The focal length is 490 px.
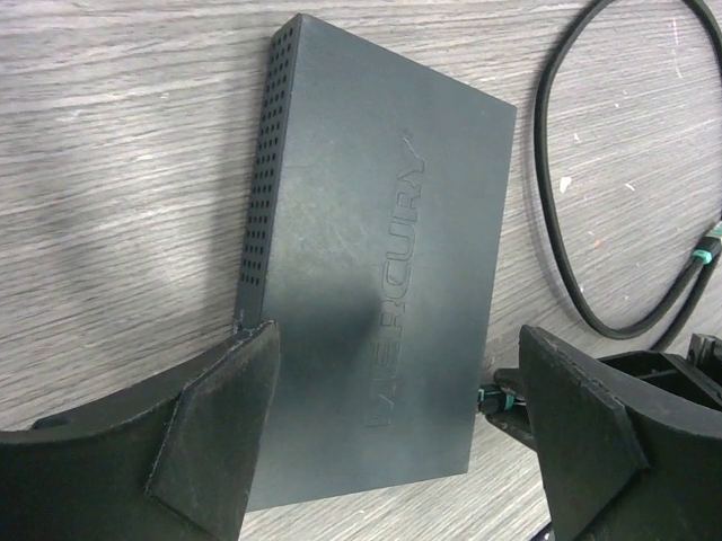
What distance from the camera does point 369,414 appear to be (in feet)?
0.574

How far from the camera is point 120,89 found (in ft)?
0.498

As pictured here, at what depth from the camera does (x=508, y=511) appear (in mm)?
256

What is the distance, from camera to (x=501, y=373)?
22.7cm

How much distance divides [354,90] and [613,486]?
133mm

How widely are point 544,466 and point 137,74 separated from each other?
0.529 ft

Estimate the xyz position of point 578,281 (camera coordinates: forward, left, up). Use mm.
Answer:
(271, -126, -6)

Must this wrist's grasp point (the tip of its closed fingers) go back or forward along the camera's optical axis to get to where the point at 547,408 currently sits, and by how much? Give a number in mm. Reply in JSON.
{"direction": "back", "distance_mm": 34}

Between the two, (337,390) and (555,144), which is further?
(555,144)

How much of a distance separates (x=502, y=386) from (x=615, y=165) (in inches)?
6.19

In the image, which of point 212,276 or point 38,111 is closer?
point 38,111

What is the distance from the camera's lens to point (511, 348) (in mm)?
247

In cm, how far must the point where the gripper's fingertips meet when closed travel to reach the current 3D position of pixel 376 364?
3.0

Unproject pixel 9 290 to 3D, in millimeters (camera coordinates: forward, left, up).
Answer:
(143, 97, -6)

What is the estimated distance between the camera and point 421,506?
22.4cm

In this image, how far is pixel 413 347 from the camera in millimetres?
182

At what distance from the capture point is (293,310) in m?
0.157

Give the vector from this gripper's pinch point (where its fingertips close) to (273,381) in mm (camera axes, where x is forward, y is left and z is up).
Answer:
(1, 37, -15)

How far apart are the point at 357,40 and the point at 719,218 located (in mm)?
346

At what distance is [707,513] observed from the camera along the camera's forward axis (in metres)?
0.055

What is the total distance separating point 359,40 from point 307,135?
1.48 inches

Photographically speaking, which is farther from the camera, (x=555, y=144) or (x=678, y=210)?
(x=678, y=210)

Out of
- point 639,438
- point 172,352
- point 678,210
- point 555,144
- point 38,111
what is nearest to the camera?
point 639,438

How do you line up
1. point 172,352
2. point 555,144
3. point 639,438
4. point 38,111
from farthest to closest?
point 555,144
point 172,352
point 38,111
point 639,438

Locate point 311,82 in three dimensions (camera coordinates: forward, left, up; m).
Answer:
(0.154, 0.015, 0.058)

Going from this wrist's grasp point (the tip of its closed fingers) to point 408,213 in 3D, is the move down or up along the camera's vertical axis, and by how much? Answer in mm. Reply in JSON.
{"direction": "up", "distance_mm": 39}

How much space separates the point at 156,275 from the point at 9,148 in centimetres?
5.1
